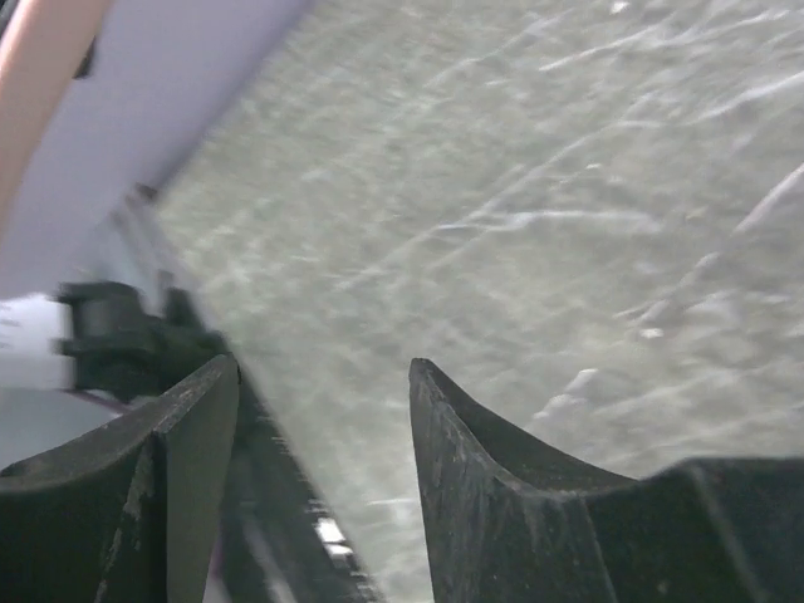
how far is the pink rubbery phone case near (38, 69) in front of gripper along the direction its pointing
(in mm) Tell me briefly.
=> Approximately 7 millimetres.
which way to nudge the arm for the pink rubbery phone case near (38, 69), left or right
Tell me briefly.
=> Looks like left.
